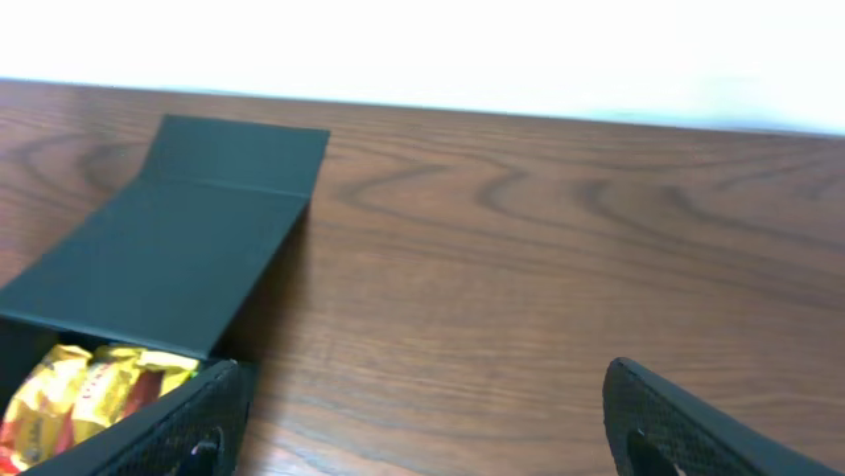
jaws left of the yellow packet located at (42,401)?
No.
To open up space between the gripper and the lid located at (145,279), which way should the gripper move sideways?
Right.
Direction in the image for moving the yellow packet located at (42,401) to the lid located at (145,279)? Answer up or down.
Up.
